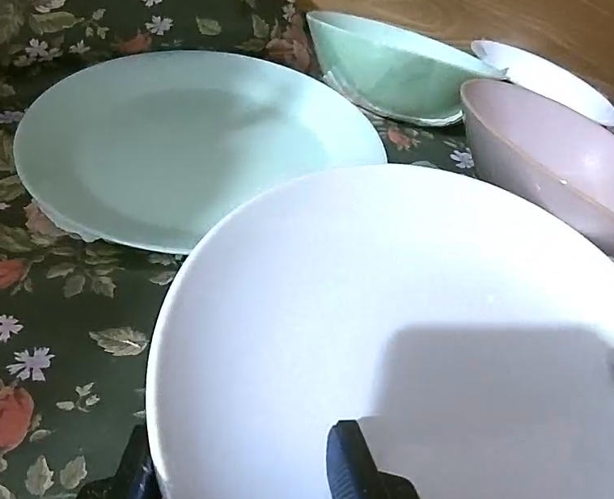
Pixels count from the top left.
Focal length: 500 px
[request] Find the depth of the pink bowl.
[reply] 28.6 centimeters.
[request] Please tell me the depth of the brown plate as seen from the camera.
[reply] I can't find the brown plate in this picture.
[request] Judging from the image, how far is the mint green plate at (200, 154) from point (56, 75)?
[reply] 11.3 centimeters.
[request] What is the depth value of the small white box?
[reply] The camera can't see the small white box from here.
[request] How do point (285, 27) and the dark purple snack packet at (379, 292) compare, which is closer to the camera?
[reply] I don't see any dark purple snack packet in this image.
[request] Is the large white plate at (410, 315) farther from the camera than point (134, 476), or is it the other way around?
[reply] The large white plate at (410, 315).
